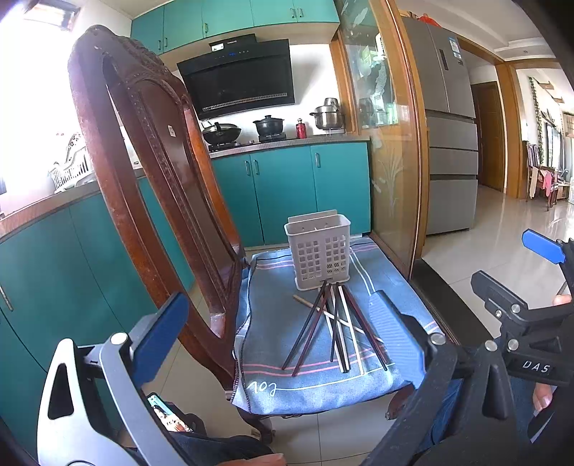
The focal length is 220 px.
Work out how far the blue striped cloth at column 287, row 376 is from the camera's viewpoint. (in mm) ~299mm
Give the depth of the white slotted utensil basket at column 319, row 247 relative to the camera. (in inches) ~18.8in
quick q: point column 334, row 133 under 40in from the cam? no
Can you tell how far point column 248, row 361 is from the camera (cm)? ~32.1cm
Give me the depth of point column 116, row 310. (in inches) ~23.3in
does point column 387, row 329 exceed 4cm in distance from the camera yes
